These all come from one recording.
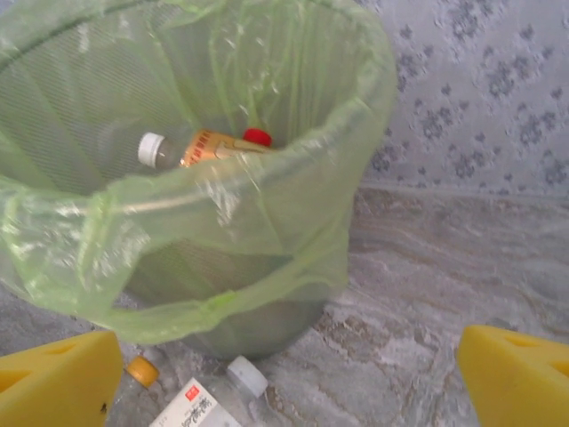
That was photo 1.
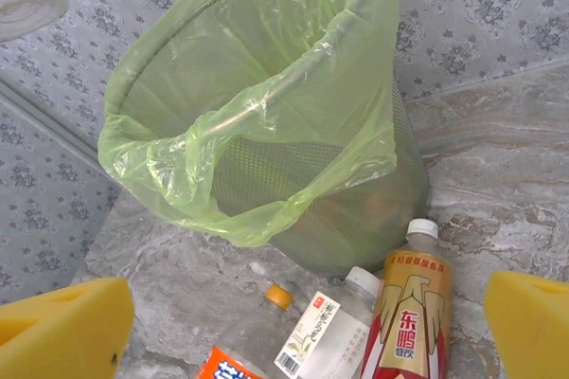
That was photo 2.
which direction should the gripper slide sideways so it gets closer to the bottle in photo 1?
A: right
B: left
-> B
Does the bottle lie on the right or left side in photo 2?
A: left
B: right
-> B
